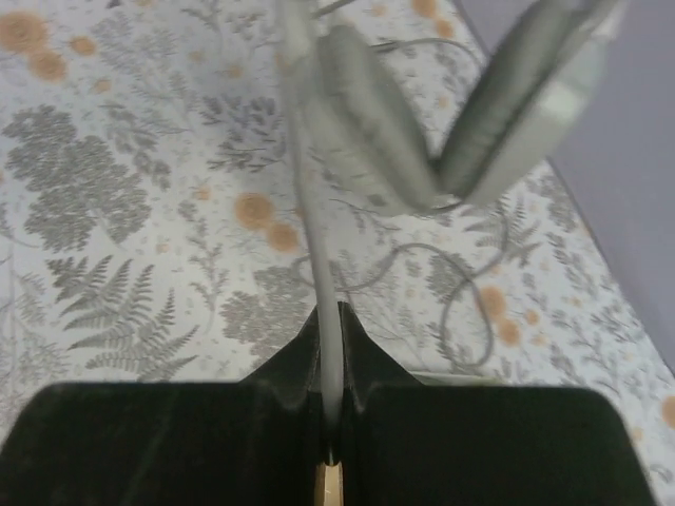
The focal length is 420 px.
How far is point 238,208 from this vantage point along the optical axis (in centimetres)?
42.3

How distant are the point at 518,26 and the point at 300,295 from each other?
0.295 metres

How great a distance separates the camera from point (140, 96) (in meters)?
0.416

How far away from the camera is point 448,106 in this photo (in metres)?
0.511

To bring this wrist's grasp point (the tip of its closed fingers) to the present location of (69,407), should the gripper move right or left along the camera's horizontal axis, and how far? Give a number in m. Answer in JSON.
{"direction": "left", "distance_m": 0.020}

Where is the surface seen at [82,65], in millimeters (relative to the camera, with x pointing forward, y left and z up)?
(407, 253, 190)

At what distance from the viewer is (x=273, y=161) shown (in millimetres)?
441

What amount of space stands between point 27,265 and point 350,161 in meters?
0.314

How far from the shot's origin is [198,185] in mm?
416

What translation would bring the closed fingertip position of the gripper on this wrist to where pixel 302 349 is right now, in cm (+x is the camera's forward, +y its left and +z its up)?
(-5.3, 0.7, -0.2)

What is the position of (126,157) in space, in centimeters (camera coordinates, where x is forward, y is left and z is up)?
(40.2, 20.7, 9.8)

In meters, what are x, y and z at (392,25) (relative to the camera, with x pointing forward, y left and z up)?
(0.510, -0.068, 0.287)

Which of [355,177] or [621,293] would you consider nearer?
[355,177]

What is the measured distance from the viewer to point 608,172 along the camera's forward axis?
504 millimetres

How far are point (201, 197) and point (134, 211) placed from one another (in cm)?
6.4

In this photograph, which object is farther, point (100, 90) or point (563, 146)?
point (563, 146)

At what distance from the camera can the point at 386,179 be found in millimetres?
260

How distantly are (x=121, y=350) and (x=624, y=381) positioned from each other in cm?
57.6

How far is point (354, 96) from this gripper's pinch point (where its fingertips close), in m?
0.128

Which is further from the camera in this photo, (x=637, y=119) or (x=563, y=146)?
(x=563, y=146)

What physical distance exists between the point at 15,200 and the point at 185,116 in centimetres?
17.3

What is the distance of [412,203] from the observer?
0.272 m

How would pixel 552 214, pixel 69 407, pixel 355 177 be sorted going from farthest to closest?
pixel 552 214
pixel 355 177
pixel 69 407

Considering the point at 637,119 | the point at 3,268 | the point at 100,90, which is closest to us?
the point at 3,268

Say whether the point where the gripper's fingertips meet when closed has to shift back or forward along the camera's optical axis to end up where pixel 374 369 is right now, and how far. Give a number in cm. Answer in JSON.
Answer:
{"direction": "back", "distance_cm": 6.5}

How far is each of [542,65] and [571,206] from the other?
0.389 m

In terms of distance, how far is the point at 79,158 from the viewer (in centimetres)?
39.1
